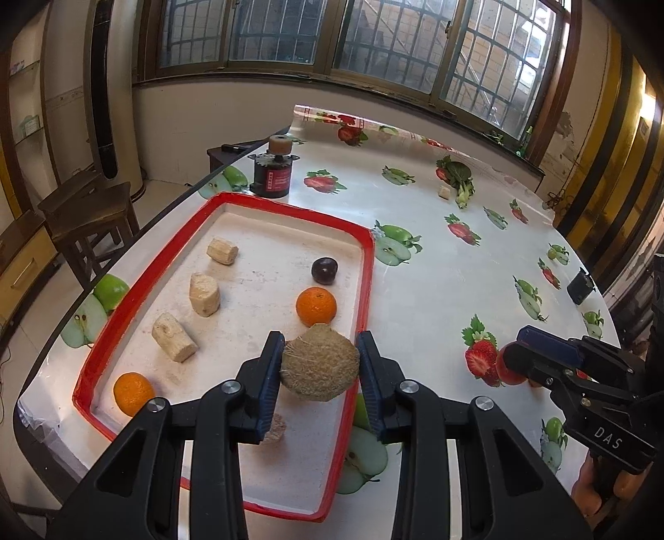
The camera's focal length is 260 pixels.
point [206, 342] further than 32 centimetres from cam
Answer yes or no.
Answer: no
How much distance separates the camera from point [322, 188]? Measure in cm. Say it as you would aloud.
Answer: forty-two centimetres
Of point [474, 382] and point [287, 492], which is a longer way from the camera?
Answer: point [474, 382]
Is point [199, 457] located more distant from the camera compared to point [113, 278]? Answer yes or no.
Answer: no
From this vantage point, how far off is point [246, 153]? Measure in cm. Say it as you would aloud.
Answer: forty-eight centimetres
